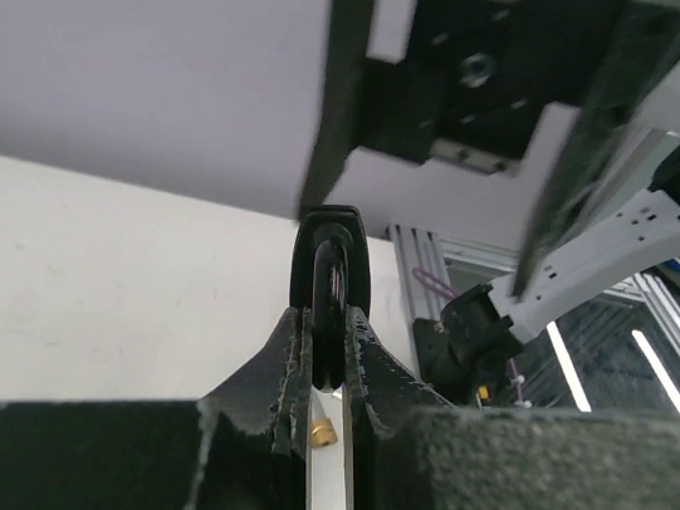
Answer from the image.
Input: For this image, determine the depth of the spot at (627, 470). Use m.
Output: 0.032
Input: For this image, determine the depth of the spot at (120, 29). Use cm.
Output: 61.6
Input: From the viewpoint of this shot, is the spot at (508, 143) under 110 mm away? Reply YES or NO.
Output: NO
